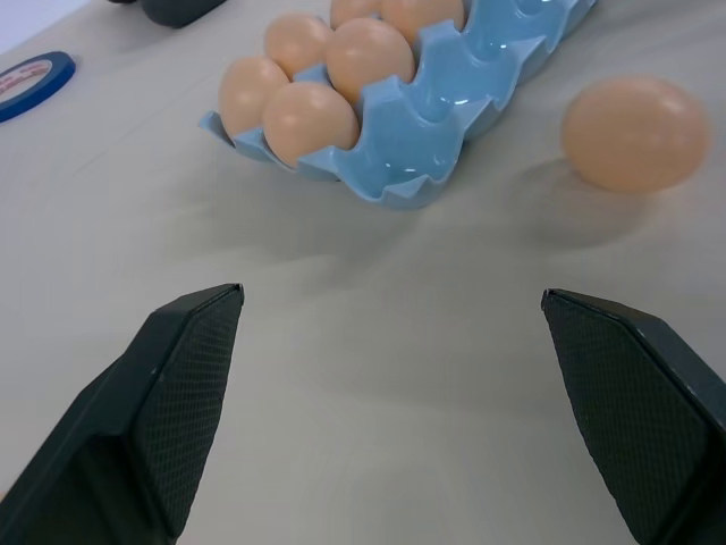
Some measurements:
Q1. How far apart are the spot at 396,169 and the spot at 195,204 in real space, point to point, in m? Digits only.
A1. 0.130

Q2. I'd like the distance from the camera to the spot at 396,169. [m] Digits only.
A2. 0.202

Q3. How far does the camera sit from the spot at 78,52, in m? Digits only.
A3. 0.557

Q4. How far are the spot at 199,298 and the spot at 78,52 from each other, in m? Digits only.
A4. 0.641

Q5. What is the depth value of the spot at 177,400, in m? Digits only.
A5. 0.068

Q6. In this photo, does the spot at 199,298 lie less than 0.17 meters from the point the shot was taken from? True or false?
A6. True.

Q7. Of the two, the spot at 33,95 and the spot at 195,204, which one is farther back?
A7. spot at 33,95

